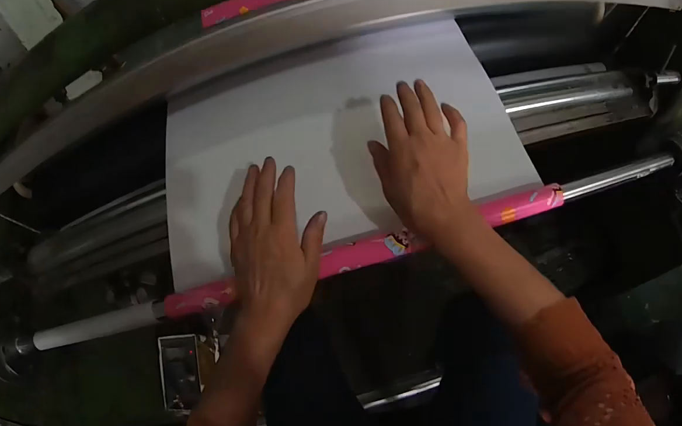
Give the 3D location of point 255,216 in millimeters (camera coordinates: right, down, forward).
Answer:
(-81, 3, 337)

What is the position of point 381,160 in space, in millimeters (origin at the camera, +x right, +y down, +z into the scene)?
(39, -51, 342)

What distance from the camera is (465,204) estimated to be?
1.042 feet

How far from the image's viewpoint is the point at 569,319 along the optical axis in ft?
0.877

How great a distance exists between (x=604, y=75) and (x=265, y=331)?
59.8 centimetres

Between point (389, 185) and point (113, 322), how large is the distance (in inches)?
14.45

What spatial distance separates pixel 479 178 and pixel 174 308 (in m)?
0.389

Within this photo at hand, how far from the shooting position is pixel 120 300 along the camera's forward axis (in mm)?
763

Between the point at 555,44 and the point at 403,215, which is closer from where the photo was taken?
the point at 403,215

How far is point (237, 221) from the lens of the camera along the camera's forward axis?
35.1 centimetres

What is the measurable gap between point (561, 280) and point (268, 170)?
0.788 m

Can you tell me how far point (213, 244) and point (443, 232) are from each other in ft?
0.889

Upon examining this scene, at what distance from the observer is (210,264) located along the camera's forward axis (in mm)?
407

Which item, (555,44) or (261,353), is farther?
(555,44)

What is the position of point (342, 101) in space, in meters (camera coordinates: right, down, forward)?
(0.000, -0.146, 0.452)

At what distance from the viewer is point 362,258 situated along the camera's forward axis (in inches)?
14.14

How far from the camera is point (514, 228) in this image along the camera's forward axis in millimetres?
767

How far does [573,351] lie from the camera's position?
24.2cm

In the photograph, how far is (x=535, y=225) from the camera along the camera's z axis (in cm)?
74.8

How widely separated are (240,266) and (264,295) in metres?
0.039
